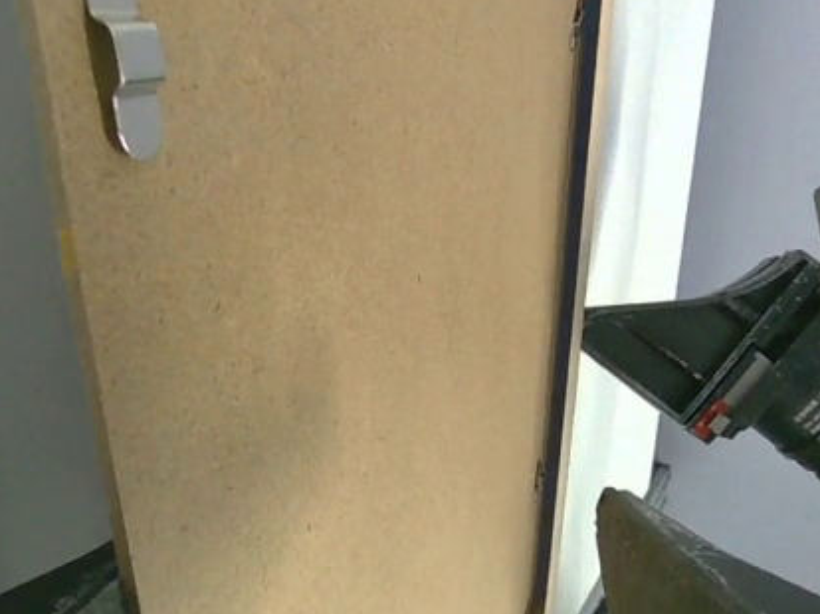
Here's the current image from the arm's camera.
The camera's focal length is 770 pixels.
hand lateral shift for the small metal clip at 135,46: 3 cm to the left
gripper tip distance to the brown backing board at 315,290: 4 cm
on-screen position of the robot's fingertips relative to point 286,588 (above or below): above
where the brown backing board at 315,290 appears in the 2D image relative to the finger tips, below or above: above
